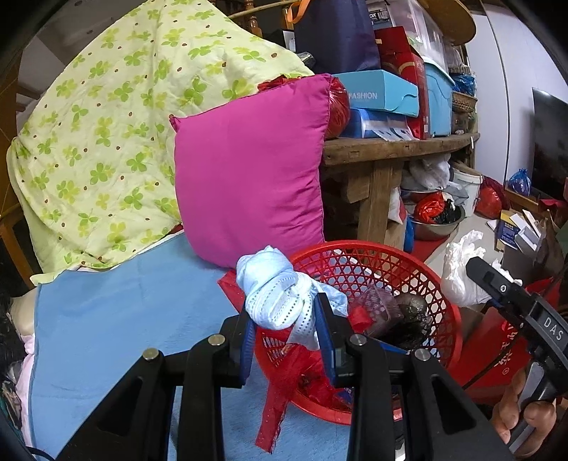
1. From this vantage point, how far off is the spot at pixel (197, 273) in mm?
506 millimetres
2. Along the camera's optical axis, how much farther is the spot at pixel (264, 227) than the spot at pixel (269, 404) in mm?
210 millimetres
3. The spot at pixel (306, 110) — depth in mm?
275 millimetres
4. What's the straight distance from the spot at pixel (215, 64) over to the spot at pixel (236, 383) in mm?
750 millimetres
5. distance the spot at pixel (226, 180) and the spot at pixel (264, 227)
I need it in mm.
107 millimetres
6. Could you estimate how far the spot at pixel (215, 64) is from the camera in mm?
473 millimetres
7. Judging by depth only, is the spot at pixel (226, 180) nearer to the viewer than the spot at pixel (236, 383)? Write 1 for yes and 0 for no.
0
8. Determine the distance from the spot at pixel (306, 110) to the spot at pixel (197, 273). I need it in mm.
432 millimetres
